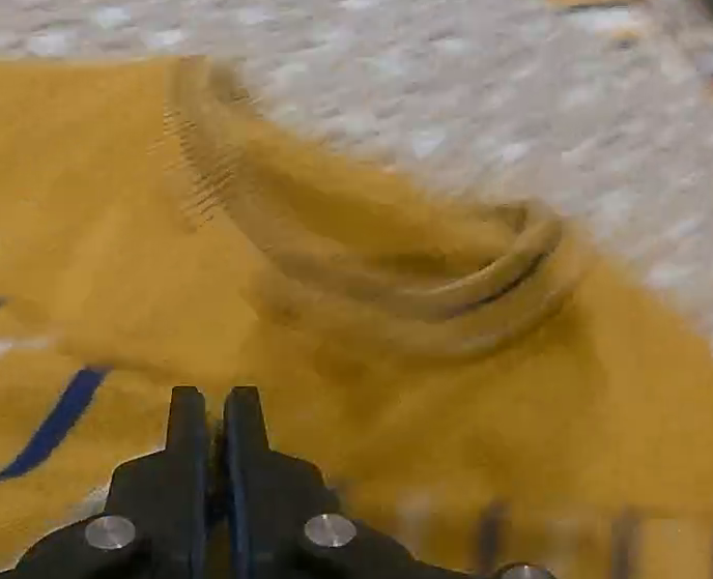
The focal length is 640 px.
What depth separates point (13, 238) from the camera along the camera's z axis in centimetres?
15.6

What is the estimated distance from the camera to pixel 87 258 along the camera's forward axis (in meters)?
0.159

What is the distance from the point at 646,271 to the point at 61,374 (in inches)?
8.26

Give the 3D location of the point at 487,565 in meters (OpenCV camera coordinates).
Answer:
(0.034, 0.065, 0.141)

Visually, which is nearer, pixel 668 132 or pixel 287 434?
pixel 287 434

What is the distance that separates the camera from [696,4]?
42.2cm

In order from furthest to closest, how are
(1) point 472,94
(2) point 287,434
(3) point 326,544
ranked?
(1) point 472,94, (2) point 287,434, (3) point 326,544

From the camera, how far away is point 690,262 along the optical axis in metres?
0.247

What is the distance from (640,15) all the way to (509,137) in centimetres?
21.1

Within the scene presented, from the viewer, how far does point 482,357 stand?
17.8 centimetres

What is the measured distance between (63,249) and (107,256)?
0.041 feet

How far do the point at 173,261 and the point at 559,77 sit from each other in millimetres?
216

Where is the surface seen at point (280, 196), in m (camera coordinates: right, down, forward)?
(-0.022, -0.027, 0.185)

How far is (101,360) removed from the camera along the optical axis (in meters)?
0.146

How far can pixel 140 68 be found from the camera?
0.641 feet

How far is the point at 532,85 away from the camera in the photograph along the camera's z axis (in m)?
0.278

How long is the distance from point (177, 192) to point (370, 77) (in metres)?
0.109

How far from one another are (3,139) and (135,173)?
0.045 metres

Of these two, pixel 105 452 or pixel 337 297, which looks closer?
pixel 105 452

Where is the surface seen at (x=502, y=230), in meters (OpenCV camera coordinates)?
(0.047, -0.018, 0.201)

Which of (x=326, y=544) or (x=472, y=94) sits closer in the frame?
(x=326, y=544)

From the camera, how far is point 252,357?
160 millimetres

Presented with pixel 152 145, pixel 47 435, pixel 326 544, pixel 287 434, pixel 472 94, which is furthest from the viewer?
pixel 472 94
